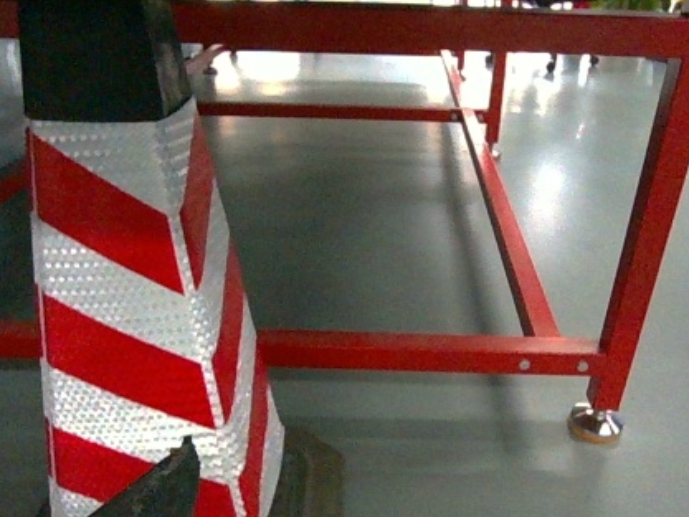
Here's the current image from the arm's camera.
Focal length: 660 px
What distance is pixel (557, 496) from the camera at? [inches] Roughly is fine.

roughly 32 inches

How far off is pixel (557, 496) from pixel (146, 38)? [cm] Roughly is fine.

roughly 70 centimeters

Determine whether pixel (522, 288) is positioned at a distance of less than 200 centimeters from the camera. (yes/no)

yes

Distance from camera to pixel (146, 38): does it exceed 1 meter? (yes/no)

no

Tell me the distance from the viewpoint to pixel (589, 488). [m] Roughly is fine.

roughly 0.82 meters

